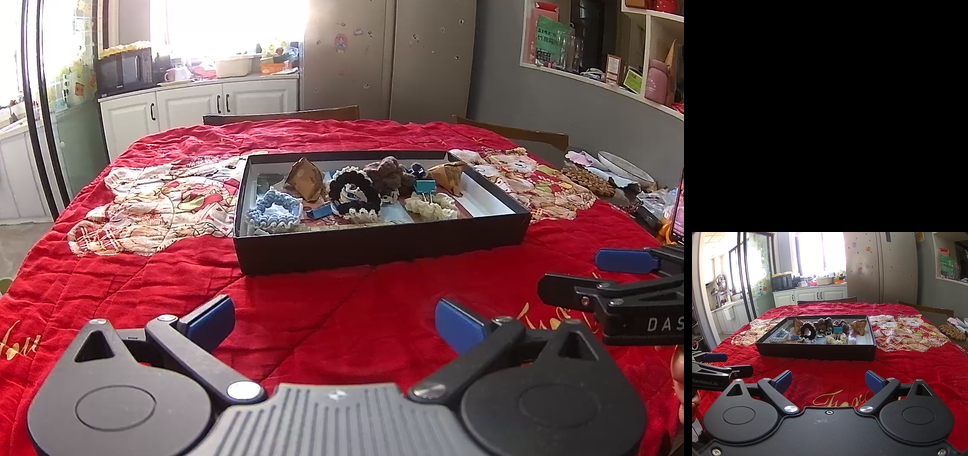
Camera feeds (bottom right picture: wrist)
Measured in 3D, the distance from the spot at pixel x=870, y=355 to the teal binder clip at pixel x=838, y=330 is 5.2 in.
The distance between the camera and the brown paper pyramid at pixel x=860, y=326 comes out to 15.3 in.
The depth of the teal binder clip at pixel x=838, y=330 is 14.6 in.
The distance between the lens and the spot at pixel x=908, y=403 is 2.1 in.
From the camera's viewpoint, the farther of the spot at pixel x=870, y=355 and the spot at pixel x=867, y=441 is the spot at pixel x=870, y=355.
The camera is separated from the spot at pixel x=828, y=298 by 75.9 in.
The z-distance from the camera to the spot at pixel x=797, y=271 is 87.4 in.
